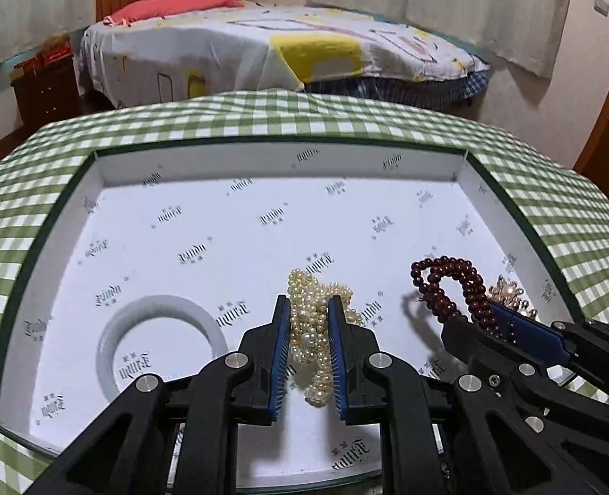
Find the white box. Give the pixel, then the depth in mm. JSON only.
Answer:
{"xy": [234, 174], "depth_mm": 218}

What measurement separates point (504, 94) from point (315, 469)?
176.2 centimetres

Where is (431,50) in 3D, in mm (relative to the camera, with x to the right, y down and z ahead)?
(493, -760, 866)

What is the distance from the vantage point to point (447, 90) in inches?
35.95

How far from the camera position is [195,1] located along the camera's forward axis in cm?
130.4

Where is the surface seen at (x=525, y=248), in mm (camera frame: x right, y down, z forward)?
(162, 3, 170)

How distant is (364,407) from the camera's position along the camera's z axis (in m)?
0.066

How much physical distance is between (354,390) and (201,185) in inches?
7.33

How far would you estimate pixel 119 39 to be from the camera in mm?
766

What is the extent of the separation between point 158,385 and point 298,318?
2.79 inches

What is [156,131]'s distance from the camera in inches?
10.25

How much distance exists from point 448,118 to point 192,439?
547 mm

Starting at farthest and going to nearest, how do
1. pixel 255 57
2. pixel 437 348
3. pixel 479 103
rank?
1. pixel 479 103
2. pixel 255 57
3. pixel 437 348

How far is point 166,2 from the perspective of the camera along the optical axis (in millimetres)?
1203

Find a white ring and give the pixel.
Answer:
(158, 311)

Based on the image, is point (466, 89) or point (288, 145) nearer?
point (288, 145)

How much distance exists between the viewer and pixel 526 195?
0.263m

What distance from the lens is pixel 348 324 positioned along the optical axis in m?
0.102

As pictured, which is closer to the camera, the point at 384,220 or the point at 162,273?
the point at 162,273
